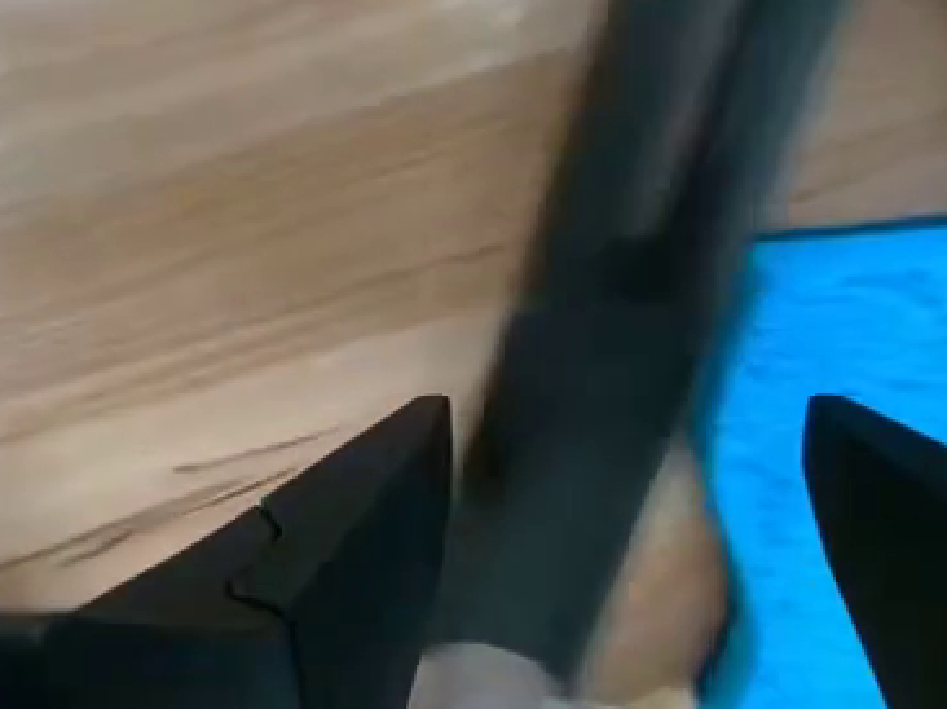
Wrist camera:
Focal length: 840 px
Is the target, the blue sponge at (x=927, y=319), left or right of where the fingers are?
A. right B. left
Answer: A. right
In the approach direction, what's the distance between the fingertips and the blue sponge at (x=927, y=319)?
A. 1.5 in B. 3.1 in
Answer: A. 1.5 in
